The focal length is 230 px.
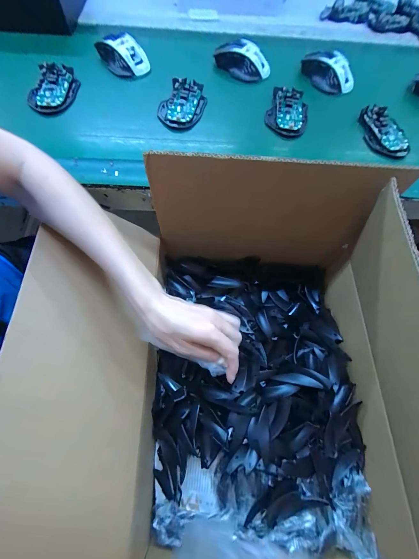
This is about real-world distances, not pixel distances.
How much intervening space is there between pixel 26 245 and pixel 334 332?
0.64m

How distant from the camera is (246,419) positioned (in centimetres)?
37.3

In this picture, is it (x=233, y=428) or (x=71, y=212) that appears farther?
(x=233, y=428)

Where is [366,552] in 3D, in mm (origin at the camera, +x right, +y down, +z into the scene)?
(234, 408, 347)

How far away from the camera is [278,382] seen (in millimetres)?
408

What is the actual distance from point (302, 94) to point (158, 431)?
2.127 feet

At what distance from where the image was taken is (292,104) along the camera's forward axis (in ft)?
1.37

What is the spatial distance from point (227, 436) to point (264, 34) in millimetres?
883

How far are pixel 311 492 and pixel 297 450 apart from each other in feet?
0.23

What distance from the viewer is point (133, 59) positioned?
0.46 metres

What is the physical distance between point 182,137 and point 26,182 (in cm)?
25.4

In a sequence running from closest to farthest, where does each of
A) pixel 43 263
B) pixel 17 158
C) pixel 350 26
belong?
1. pixel 17 158
2. pixel 43 263
3. pixel 350 26

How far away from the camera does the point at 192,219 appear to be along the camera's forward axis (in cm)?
62.4

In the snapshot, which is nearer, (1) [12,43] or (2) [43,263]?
(2) [43,263]

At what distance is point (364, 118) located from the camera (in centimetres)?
40.7

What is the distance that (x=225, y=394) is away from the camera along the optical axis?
388 millimetres

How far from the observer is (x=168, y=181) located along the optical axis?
1.791 ft

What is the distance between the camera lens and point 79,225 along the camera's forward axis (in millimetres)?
254

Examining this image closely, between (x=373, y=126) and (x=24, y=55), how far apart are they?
732 millimetres

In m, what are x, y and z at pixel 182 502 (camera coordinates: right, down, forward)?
(-0.046, 0.380, 0.394)

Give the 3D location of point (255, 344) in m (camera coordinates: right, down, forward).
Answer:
(0.089, 0.127, 0.451)

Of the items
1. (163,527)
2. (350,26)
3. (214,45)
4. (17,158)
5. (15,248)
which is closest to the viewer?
(17,158)
